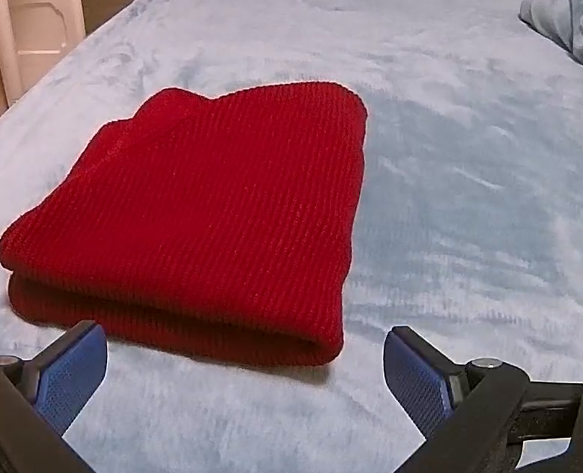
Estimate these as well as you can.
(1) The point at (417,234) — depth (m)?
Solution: About 0.526 m from the camera.
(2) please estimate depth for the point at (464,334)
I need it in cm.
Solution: It's roughly 43.0 cm from the lens.
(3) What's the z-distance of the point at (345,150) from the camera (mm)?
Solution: 488 mm or so.
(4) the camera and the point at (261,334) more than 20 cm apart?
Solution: yes
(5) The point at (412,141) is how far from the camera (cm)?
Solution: About 65.6 cm.
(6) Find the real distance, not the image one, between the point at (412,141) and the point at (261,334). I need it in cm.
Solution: roughly 36.8 cm
